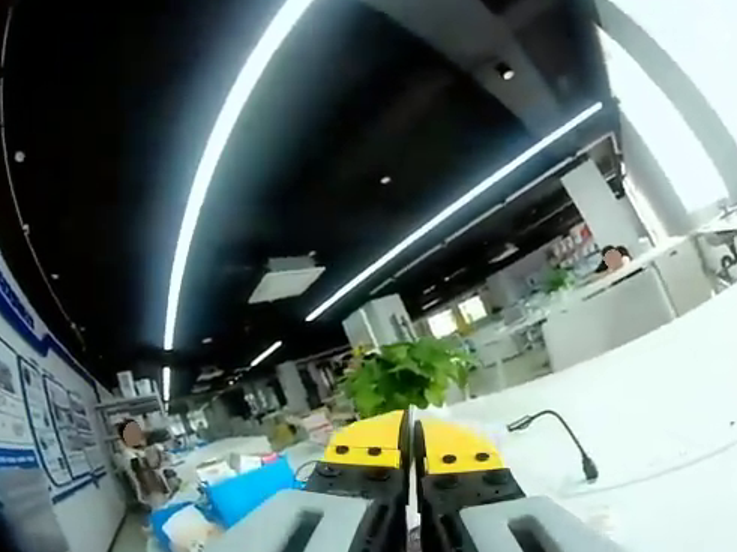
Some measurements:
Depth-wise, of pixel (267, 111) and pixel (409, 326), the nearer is pixel (267, 111).
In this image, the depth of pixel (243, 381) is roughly five hundred fifty-two centimetres.
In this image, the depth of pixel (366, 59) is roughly one hundred eighty-six centimetres.
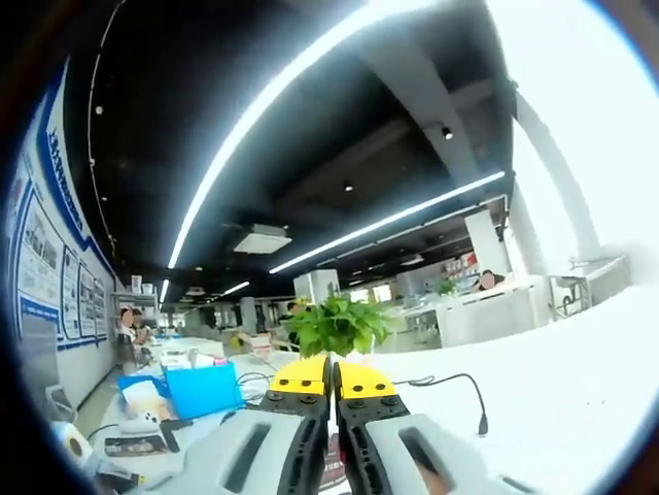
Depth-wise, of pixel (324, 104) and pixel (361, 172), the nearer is pixel (324, 104).
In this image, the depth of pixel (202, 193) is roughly two hundred twenty-two centimetres.
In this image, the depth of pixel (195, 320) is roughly four hundred eighty-three centimetres.
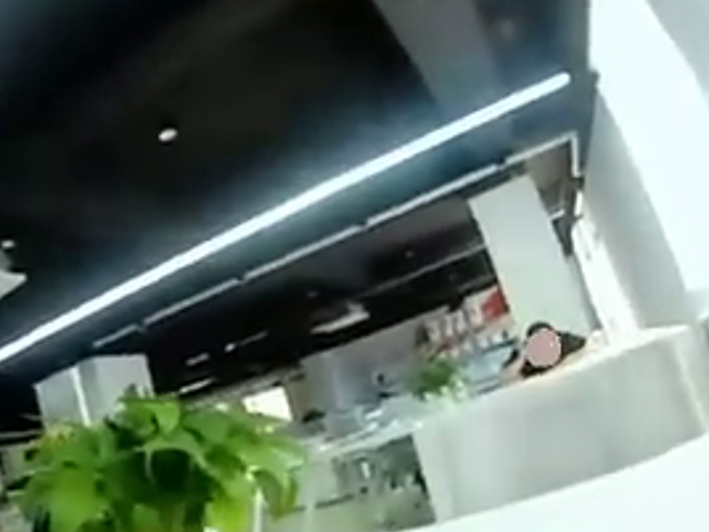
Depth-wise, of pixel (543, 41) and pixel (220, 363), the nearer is pixel (543, 41).
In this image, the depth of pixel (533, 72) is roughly three hundred sixty-nine centimetres.
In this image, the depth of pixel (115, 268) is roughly four hundred thirteen centimetres.
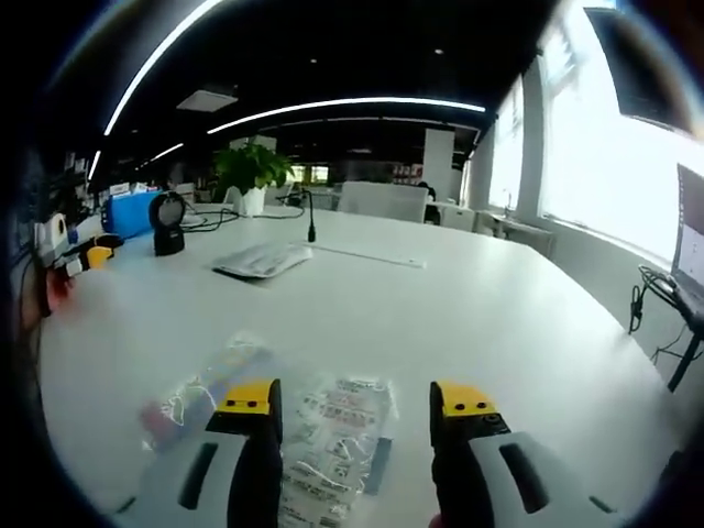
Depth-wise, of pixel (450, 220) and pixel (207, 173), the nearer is pixel (450, 220).
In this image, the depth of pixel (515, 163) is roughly two hundred twenty-six centimetres.
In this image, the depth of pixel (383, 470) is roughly ten centimetres.
